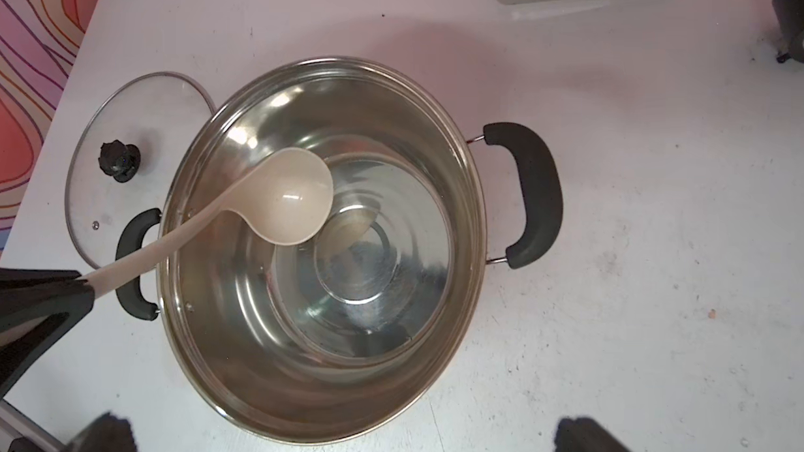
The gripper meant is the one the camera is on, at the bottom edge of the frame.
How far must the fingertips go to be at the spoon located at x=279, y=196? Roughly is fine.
I'd put it at 30 centimetres.
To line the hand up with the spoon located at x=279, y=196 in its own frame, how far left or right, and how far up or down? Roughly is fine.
Move the gripper 7 centimetres left and 8 centimetres down.
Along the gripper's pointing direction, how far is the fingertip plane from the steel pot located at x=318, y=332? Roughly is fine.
Roughly 26 centimetres.
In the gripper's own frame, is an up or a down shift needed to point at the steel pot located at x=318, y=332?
Move the gripper down.
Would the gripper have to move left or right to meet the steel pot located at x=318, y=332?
The answer is left.
